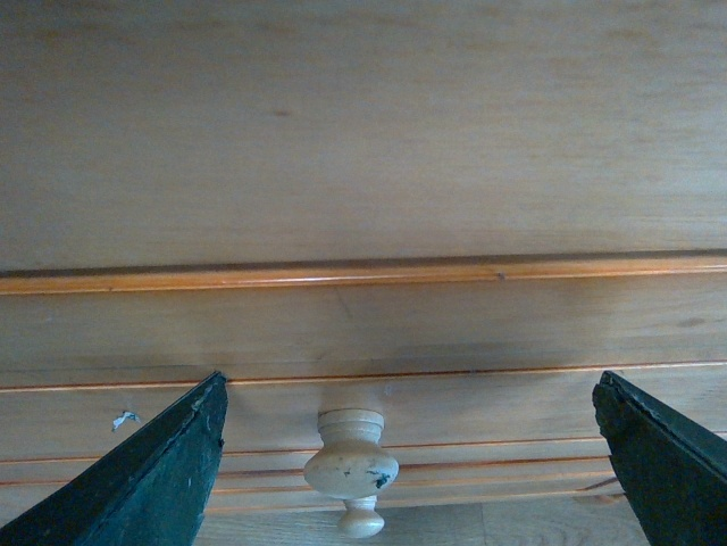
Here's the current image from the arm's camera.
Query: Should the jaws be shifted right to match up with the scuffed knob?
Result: no
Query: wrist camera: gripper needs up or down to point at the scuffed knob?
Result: down
